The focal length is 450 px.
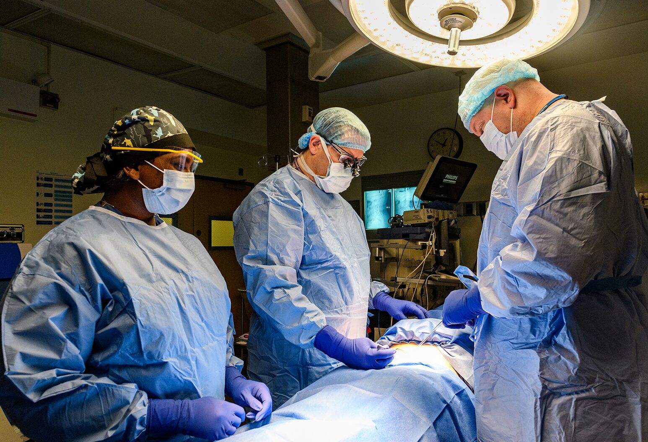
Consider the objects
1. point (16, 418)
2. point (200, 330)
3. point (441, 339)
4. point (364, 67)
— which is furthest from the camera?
point (364, 67)

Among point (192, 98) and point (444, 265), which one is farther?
point (192, 98)

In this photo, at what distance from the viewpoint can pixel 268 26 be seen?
11.6 feet

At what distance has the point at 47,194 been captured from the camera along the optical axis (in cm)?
357

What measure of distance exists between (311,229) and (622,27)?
323 centimetres

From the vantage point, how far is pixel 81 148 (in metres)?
3.82

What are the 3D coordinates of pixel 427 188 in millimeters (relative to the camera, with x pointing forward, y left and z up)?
(3686, -846, 268)

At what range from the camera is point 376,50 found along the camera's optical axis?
12.3 ft

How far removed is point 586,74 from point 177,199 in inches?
166

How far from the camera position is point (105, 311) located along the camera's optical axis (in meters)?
1.03

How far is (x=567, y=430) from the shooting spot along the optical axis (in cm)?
101

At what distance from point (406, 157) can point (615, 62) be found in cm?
211

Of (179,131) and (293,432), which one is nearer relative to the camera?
(293,432)

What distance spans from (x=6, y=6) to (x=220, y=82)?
1835 mm

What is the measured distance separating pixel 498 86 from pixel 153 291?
1.12 m

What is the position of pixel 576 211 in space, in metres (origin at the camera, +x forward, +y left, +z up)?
(1.00, -0.56, 0.02)

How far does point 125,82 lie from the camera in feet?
13.5

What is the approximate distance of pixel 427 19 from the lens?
113 cm

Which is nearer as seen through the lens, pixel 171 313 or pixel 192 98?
pixel 171 313

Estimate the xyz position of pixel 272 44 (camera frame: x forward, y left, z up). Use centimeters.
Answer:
(384, 44, 150)

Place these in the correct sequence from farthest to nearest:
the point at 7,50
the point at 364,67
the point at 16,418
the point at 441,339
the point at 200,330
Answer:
1. the point at 364,67
2. the point at 7,50
3. the point at 441,339
4. the point at 200,330
5. the point at 16,418

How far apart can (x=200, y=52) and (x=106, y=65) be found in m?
0.94

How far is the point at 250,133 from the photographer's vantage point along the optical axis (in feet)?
17.6
